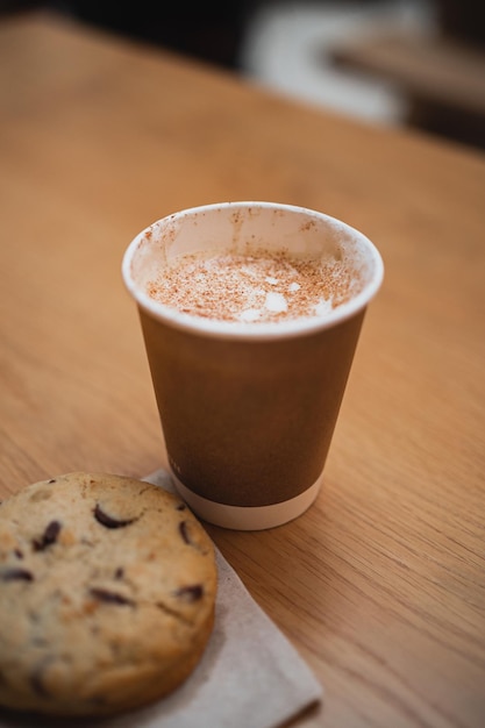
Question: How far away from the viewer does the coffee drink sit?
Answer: ~33.2 cm

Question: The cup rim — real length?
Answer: ~7.3 cm

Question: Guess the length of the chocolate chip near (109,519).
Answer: ~1.1 cm

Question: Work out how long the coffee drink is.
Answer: ~7.1 cm

